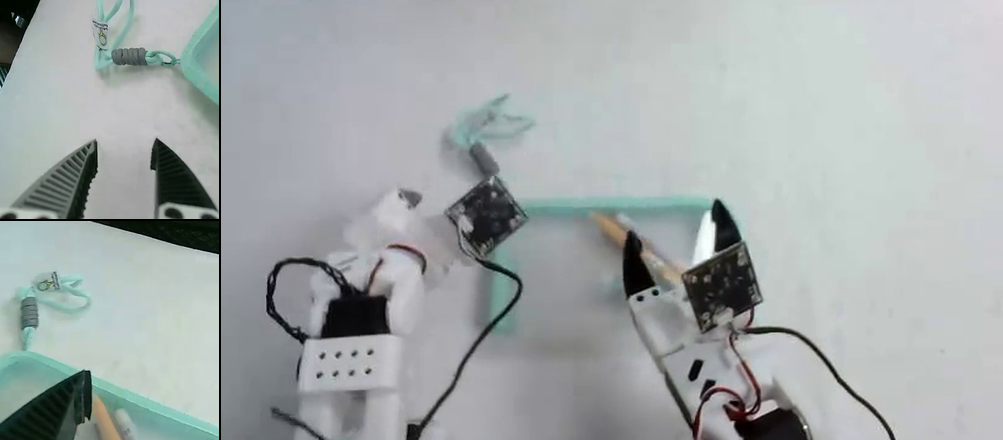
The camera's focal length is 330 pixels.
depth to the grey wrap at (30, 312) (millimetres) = 336
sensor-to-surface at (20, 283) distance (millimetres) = 391
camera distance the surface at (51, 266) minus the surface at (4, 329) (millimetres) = 84
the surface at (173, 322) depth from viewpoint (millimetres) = 344
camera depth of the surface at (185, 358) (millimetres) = 308
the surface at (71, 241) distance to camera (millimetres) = 462
